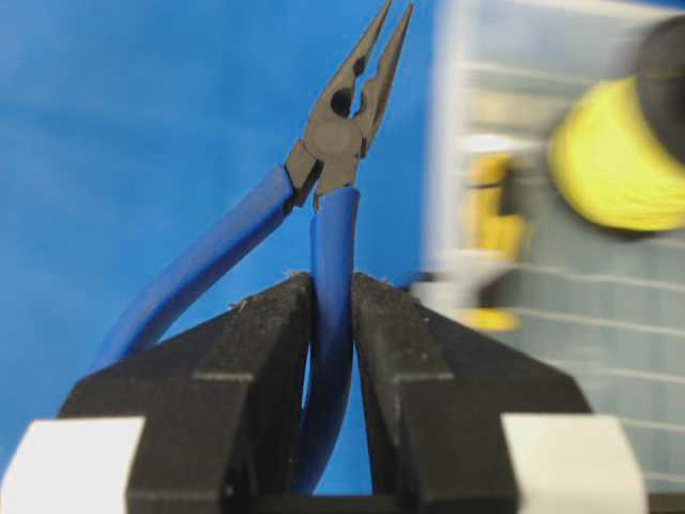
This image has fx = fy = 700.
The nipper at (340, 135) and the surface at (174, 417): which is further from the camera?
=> The nipper at (340, 135)
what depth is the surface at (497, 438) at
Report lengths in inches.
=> ~3.1 inches
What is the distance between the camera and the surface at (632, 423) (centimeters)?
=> ~33.9 centimeters
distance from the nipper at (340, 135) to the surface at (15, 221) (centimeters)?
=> ~25.6 centimeters
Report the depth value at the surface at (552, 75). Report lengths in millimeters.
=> ~377 millimeters
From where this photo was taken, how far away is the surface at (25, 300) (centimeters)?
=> ~33.7 centimeters
